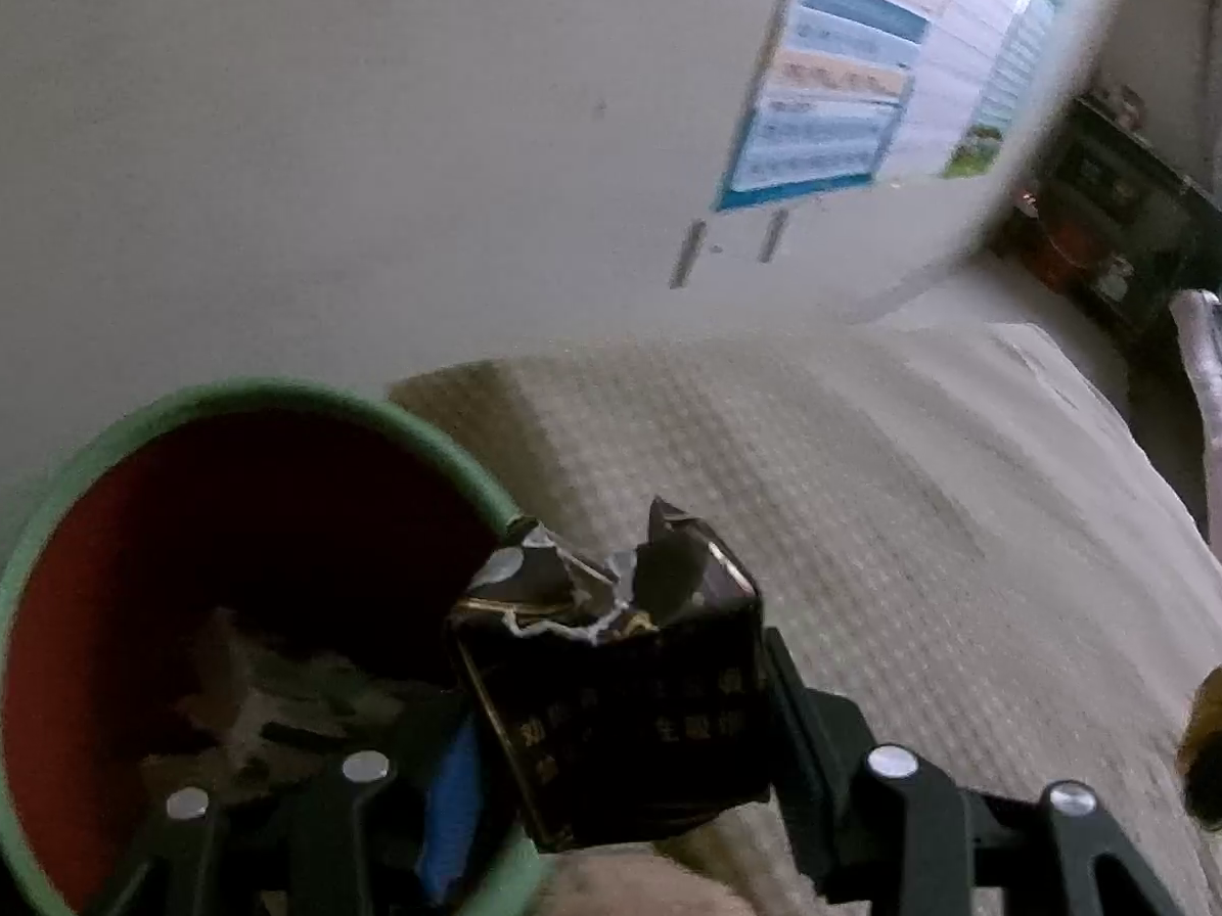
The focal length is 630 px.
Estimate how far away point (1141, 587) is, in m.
0.332
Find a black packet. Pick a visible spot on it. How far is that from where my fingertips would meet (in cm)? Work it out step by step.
Where the fingertips would meet: at (630, 653), depth ≈ 13.1 cm
Black packet: at (617, 677), depth ≈ 9.1 cm
Forward = object depth - fingertip depth = 9.1 - 13.1 = -4.0 cm
Right of the fingertips ≈ -0.2 cm
Down from the fingertips ≈ -0.7 cm
Straight-line distance = √(forward² + right² + down²) = √((-4.0)² + (-0.2)² + (-0.7)²) = 4.1 cm
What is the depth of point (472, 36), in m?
0.293
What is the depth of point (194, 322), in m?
0.296
